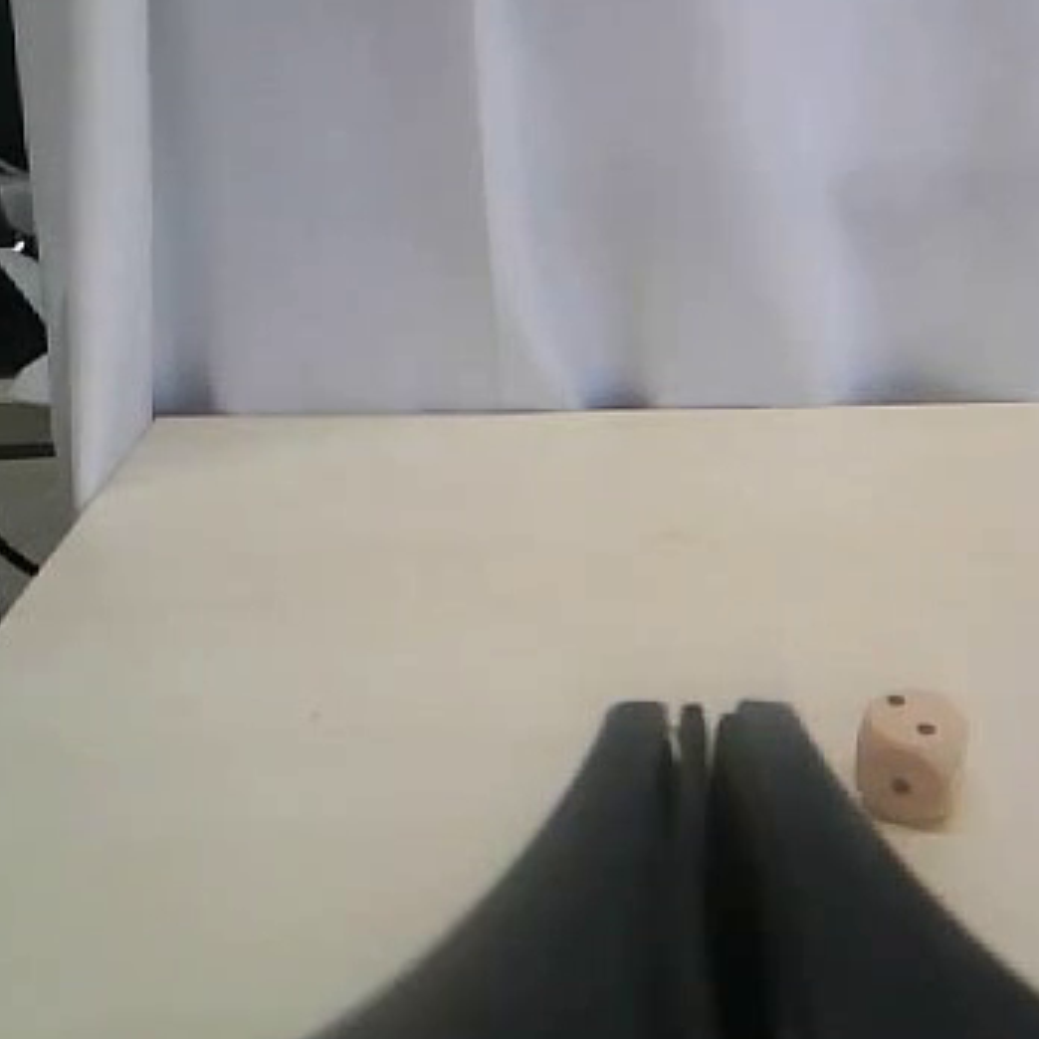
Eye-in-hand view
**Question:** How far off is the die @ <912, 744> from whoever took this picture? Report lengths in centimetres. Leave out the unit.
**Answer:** 42.3

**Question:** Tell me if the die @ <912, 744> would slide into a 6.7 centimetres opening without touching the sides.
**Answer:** Yes

